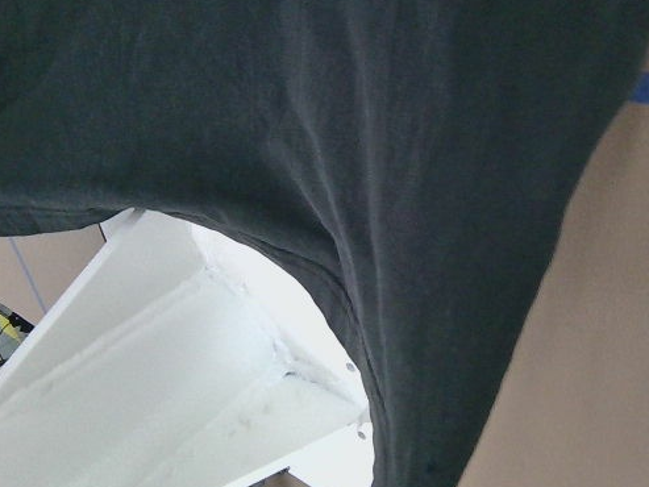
(1) Which one's further back, point (x=307, y=391) or point (x=383, y=294)?
Solution: Point (x=307, y=391)
(2) Now find how far point (x=442, y=340) is from point (x=508, y=348).
Solution: 2.2 cm
(3) how far between point (x=490, y=282) and point (x=383, y=358)
Solution: 4.3 cm
(4) Of point (x=508, y=348) and point (x=25, y=263), which one is farther from the camera?
Solution: Point (x=25, y=263)
(5) What is the distance between point (x=383, y=294) and point (x=25, y=263), measured point to point?
Solution: 63.3 cm
(6) distance camera point (x=442, y=340)
Solution: 18.4 cm
(7) Estimate the camera's range to point (x=490, y=282).
Solution: 19.5 cm
(8) Give me the depth of point (x=383, y=358).
Solution: 19.8 cm
